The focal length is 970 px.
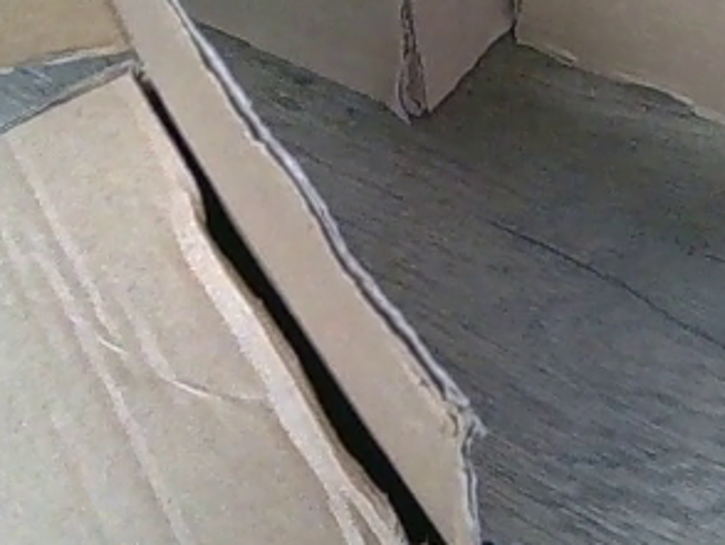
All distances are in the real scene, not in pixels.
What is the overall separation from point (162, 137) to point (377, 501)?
72mm

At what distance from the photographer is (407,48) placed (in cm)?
25.9

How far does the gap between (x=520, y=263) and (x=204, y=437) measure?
0.455ft

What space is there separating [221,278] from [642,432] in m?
0.128

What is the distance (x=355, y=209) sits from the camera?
10.79 inches

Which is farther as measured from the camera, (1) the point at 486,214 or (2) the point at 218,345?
(1) the point at 486,214

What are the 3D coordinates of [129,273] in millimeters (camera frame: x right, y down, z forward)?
(-36, 0, 155)

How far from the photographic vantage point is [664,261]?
25.5 cm

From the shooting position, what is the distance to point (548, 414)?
0.240 m

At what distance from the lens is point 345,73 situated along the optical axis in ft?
0.942

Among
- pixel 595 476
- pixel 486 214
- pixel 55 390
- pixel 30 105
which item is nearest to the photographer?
pixel 55 390

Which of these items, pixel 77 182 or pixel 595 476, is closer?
pixel 77 182

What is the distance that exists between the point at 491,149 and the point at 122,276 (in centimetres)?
14.9

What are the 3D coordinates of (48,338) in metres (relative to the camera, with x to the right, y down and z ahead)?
(-0.047, 0.010, 0.151)

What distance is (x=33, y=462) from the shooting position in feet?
0.464

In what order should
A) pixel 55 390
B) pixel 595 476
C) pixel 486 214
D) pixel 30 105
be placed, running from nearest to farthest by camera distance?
1. pixel 55 390
2. pixel 595 476
3. pixel 486 214
4. pixel 30 105

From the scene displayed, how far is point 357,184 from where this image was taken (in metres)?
0.278

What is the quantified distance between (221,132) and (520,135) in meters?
0.154

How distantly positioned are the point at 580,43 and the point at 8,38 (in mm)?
175

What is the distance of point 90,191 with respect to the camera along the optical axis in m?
0.163

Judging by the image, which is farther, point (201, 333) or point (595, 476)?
point (595, 476)

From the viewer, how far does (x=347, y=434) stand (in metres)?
0.140

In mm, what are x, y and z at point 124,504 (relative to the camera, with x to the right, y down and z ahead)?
(-33, 32, 137)
